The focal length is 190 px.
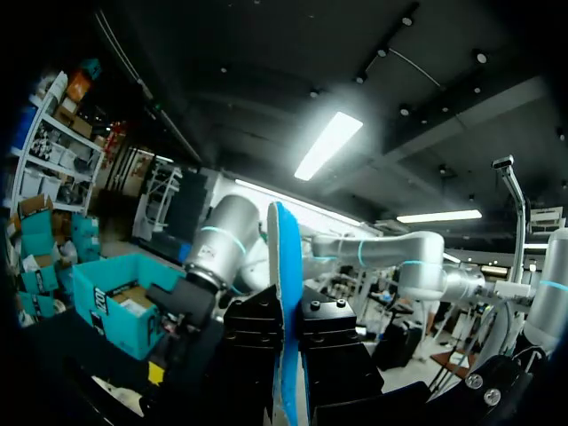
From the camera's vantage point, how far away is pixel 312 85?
6.141 feet

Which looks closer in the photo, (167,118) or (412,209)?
(167,118)

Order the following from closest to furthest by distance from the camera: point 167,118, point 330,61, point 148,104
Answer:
point 330,61 → point 148,104 → point 167,118

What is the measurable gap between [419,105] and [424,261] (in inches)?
81.72

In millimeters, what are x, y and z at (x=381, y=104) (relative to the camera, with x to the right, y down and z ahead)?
(1095, -1355, 1734)

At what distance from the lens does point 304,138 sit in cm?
299.9

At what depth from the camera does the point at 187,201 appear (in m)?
1.81

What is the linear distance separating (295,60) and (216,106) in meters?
1.87

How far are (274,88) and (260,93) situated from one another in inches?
10.88

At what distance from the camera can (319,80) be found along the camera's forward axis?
69.32 inches

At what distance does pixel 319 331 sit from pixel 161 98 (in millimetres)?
3725

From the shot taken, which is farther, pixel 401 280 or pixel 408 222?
pixel 408 222

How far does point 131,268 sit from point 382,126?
9.275 feet

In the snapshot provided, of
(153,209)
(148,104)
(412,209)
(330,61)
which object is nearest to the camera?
(330,61)

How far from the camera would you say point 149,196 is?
3233 millimetres

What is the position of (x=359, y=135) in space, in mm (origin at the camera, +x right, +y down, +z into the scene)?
(1042, -1220, 2433)

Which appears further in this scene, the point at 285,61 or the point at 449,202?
the point at 449,202

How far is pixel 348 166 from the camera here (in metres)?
3.24

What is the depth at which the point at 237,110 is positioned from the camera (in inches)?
109.45

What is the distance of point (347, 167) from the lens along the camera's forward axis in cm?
326.6

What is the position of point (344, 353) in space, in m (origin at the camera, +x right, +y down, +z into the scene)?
(0.022, 0.054, 0.058)

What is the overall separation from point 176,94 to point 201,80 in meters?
0.60

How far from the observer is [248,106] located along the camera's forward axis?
102.00 inches
